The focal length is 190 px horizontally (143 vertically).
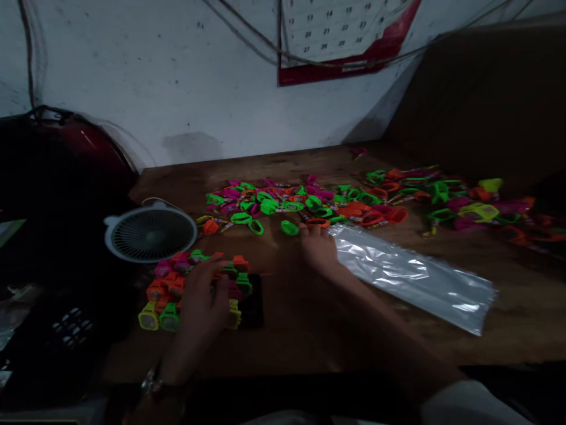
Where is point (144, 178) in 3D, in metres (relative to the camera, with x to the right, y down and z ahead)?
(-0.629, -0.208, 0.733)

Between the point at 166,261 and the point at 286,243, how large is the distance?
0.28 metres

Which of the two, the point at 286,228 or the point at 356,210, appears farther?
the point at 356,210

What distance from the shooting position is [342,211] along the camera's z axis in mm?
549

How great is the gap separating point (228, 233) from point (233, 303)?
0.26m

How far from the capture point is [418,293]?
0.41 metres

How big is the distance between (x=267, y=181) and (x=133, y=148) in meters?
0.64

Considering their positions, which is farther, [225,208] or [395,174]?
[395,174]

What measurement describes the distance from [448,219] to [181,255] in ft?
2.11

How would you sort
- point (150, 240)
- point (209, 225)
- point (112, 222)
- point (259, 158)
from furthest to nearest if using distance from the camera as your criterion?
point (259, 158)
point (209, 225)
point (150, 240)
point (112, 222)

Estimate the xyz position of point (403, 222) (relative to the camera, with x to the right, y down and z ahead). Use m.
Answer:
(0.296, 0.036, 0.561)

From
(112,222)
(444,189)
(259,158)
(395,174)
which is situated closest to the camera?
(112,222)

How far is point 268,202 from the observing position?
542mm

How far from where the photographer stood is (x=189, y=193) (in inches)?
25.88

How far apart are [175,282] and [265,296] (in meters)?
0.18

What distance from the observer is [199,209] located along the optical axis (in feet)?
1.94

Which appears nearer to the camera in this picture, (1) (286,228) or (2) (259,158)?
(1) (286,228)

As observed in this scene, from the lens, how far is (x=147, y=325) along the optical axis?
0.25 meters

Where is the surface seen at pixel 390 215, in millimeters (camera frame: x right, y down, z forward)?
(258, 10, 543)

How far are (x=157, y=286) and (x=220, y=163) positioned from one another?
0.72 meters

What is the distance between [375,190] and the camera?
2.105 feet

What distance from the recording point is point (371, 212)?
0.56 meters

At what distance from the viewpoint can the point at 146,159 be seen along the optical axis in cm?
74.9
